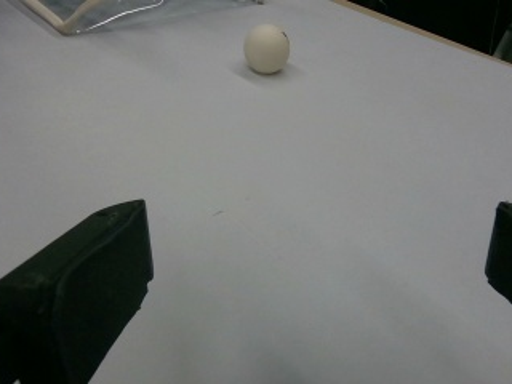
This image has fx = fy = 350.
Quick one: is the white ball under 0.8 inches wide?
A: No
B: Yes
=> A
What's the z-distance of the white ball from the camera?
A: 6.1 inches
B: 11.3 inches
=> B
